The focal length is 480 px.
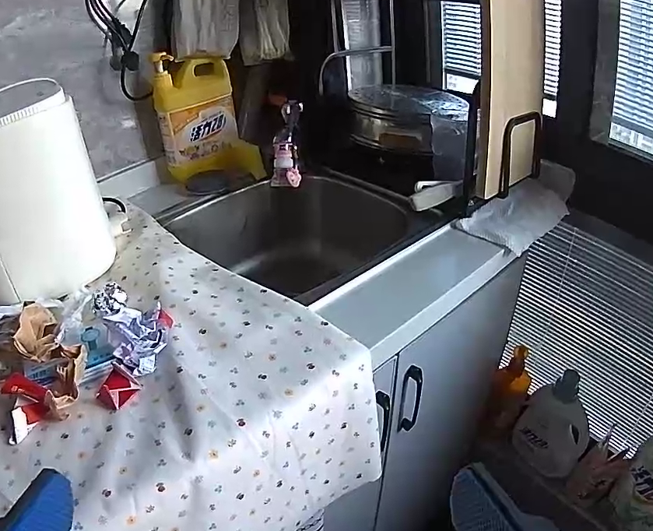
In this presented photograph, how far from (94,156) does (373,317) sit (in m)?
0.575

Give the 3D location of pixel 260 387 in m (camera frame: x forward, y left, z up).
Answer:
(0.423, 0.059, -0.111)

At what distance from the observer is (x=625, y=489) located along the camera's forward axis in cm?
73.2

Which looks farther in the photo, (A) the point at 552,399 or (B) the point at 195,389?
(A) the point at 552,399

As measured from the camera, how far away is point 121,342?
422 mm

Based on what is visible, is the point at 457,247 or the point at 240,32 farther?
the point at 240,32

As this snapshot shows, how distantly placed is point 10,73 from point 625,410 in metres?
1.270

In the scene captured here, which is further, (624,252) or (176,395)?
(624,252)

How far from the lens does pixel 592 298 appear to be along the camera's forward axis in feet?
2.636

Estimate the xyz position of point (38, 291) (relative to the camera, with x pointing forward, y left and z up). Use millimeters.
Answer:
(526, 361, -24)

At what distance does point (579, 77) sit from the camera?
0.646 meters

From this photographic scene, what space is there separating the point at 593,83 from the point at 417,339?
50.4 cm

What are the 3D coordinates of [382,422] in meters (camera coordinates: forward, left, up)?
(0.578, -0.074, -0.195)

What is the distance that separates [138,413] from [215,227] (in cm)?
44.3

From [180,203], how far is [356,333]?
0.435m

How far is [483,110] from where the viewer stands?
1.873 feet

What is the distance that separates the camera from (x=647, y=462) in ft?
2.299

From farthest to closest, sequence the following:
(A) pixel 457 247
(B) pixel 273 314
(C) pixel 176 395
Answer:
(A) pixel 457 247
(B) pixel 273 314
(C) pixel 176 395

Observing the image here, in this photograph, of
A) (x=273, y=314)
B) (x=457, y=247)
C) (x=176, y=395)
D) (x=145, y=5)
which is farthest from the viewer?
(x=145, y=5)

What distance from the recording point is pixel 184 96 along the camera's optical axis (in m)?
0.761

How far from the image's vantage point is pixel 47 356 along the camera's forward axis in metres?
0.410

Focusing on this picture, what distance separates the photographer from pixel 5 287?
499 millimetres

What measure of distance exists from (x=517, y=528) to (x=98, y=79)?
2.773 ft
